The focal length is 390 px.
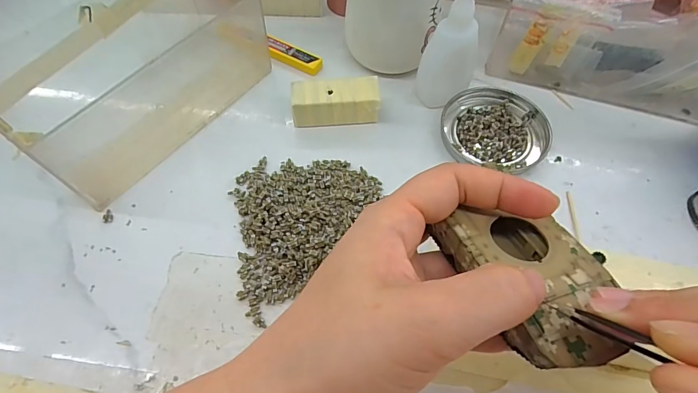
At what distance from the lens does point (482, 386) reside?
21.6 centimetres

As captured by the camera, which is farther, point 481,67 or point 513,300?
point 481,67

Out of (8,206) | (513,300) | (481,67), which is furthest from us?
(481,67)

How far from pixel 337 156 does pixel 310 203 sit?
0.158 feet

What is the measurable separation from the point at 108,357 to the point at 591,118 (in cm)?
37.2

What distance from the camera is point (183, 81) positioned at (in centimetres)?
32.5

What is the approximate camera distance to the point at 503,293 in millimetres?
119

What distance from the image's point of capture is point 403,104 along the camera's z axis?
1.026 feet

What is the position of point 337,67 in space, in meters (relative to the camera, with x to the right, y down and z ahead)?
(-0.010, -0.111, 0.338)

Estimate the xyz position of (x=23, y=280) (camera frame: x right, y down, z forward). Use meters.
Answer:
(-0.201, 0.052, 0.243)

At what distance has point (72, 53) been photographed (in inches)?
11.09

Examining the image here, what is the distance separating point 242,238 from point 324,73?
161 millimetres

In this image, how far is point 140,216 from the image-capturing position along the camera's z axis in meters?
0.267

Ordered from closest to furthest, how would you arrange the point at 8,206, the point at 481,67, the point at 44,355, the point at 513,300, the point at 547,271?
the point at 513,300
the point at 547,271
the point at 44,355
the point at 8,206
the point at 481,67

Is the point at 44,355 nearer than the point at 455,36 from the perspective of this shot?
Yes

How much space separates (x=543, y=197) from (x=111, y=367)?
239 mm

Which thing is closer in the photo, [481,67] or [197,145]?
[197,145]

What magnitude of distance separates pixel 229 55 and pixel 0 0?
25.5cm

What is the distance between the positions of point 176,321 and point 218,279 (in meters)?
0.033

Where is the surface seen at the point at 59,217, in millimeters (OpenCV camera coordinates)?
(-197, 14, 268)

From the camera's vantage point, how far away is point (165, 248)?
0.838ft

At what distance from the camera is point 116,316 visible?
23.5cm

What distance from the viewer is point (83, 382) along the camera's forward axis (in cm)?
21.6
